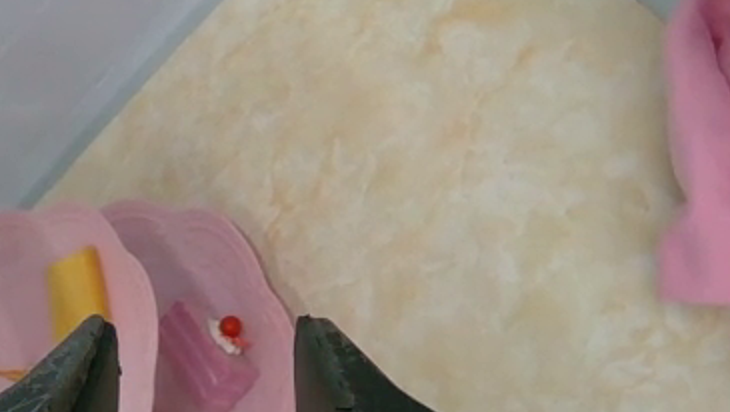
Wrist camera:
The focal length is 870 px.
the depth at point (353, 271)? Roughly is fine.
Close to 51 centimetres.
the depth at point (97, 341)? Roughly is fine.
Close to 12 centimetres.
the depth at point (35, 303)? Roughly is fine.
Close to 47 centimetres.
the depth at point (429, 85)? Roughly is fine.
Close to 52 centimetres.
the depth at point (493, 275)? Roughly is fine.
Close to 47 centimetres.
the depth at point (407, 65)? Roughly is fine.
Close to 53 centimetres.
